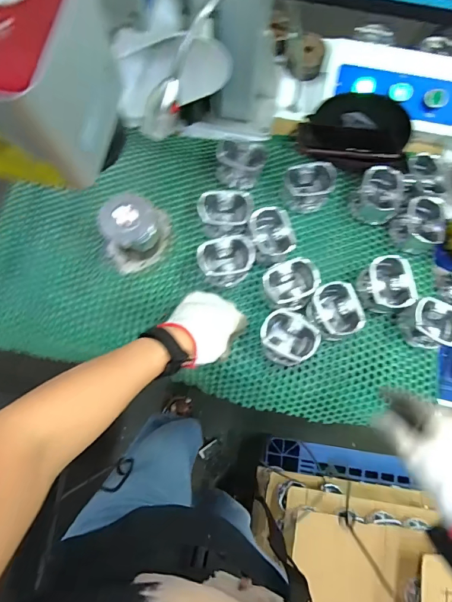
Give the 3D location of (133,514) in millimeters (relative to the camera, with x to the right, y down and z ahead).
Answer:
(-105, 242, 422)

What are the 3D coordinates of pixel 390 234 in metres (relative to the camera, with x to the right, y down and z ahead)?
(0.258, -0.105, 0.582)

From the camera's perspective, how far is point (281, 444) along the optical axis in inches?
41.51

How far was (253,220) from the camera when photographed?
53.8 cm

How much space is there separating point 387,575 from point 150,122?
38.77 inches

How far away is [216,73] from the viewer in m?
0.471

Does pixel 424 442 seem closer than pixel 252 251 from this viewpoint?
Yes

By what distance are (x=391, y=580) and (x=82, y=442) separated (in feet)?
2.741

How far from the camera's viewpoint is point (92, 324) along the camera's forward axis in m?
0.542

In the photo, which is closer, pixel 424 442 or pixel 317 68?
pixel 424 442

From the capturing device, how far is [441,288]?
569mm

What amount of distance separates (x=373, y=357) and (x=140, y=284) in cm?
35.8

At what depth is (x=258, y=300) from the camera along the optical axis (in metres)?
0.554

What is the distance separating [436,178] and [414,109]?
13.7 centimetres

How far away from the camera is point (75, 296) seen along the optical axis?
1.811ft

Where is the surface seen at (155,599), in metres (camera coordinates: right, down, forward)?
(-0.037, 0.158, 0.197)

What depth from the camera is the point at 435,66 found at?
0.622 m

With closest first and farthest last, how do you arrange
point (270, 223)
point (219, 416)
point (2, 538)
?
point (2, 538)
point (270, 223)
point (219, 416)

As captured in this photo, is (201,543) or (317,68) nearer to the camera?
(201,543)

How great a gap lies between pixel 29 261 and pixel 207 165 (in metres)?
0.314

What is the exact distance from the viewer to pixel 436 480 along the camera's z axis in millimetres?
355

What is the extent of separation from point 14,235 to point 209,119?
0.370 m

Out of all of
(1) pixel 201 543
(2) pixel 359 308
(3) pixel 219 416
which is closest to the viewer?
(1) pixel 201 543
